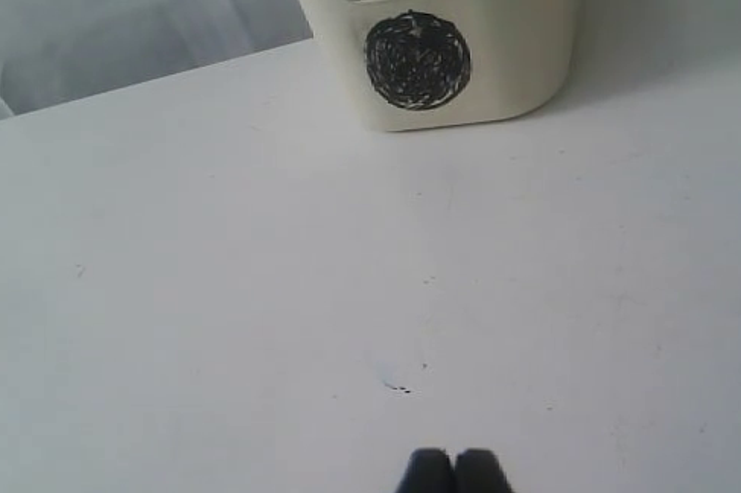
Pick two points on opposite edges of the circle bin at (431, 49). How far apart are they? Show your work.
Real size ≈ 15.4 cm
Edge pixels: (326, 51), (571, 51)
Size in the image = 571 − 326 = 245 px
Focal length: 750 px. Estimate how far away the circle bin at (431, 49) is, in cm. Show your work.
Depth = focal length × real size ÷ size in the image = 750 × 15.4 ÷ 245 = 47.1 cm
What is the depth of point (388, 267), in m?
0.397
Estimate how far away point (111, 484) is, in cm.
32.4
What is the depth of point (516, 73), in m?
0.457
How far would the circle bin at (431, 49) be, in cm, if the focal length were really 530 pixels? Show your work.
Depth = focal length × real size ÷ size in the image = 530 × 15.4 ÷ 245 = 33.3 cm
